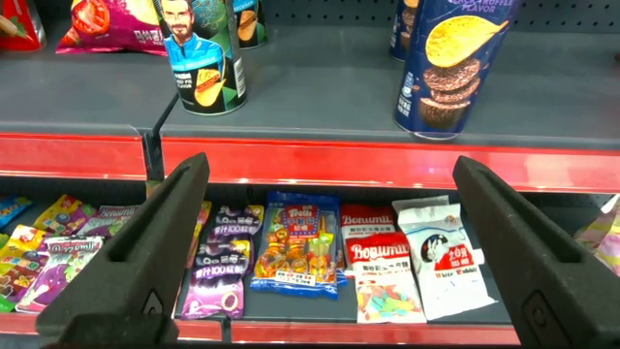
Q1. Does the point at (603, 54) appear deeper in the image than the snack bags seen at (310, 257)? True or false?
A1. false

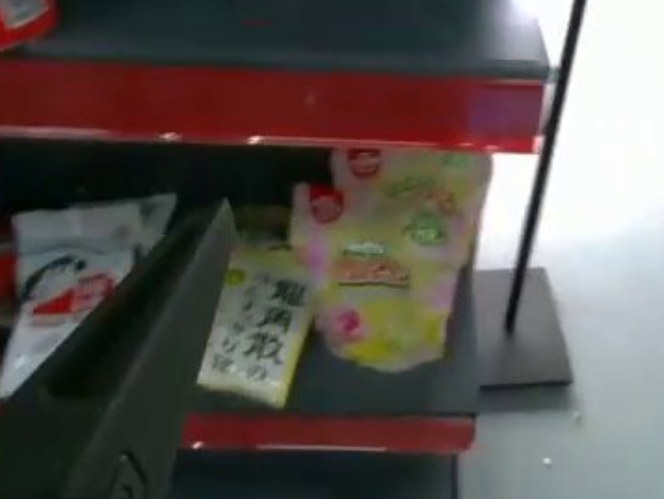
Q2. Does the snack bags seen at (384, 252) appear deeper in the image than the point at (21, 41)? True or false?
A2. true

